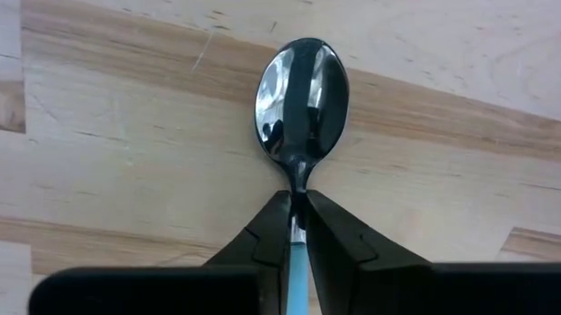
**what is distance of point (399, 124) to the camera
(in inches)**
Looks like 4.4 in.

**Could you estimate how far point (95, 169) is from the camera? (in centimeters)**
I'd say 10.4 cm.

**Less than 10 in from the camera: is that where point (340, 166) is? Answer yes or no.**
Yes

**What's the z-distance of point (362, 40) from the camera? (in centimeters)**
Its depth is about 10.0 cm.

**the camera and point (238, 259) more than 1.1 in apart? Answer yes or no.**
Yes

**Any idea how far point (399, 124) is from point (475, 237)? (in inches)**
Somewhere around 2.7 in.

